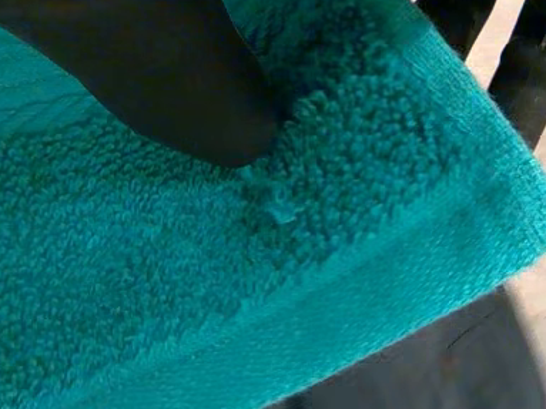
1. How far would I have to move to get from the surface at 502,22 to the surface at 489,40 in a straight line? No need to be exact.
2 cm
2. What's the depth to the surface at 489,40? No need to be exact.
55 cm
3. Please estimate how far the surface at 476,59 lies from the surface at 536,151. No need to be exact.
11 cm
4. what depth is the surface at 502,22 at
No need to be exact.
54 cm
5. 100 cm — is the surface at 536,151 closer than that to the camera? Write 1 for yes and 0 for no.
1
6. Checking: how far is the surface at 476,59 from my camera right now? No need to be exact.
56 cm
